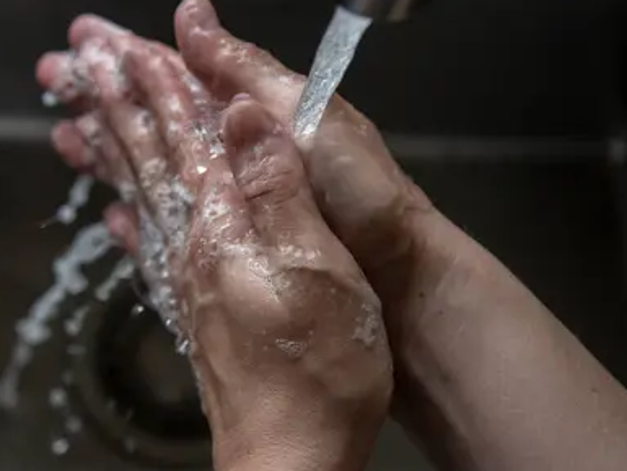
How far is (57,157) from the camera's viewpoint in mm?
996

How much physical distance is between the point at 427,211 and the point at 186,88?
18 cm

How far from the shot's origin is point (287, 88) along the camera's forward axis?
0.70m

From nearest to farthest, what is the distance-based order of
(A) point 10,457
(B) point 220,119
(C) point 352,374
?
(C) point 352,374, (B) point 220,119, (A) point 10,457

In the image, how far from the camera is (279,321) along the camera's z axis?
620 mm

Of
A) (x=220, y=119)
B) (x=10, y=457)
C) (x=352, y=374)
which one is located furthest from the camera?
(x=10, y=457)

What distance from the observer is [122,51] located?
81 cm

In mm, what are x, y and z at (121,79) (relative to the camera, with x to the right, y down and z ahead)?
(-126, -102, 820)

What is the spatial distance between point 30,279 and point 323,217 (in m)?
0.37

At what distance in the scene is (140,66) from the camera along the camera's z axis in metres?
0.79

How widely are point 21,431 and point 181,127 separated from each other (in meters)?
0.29

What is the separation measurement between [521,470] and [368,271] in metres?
0.14

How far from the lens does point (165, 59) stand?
79cm

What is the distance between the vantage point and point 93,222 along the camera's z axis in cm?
99

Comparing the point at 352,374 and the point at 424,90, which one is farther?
the point at 424,90

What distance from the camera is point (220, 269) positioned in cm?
66

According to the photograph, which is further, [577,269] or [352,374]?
[577,269]

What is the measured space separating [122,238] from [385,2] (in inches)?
19.4

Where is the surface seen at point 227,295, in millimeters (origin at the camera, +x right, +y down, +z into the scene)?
(-45, 31, 647)

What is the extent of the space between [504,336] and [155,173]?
0.25m

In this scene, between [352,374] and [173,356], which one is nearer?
[352,374]

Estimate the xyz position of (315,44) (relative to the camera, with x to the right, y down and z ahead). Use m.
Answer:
(0.00, -0.14, 0.93)

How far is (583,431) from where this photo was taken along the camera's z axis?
0.64 metres
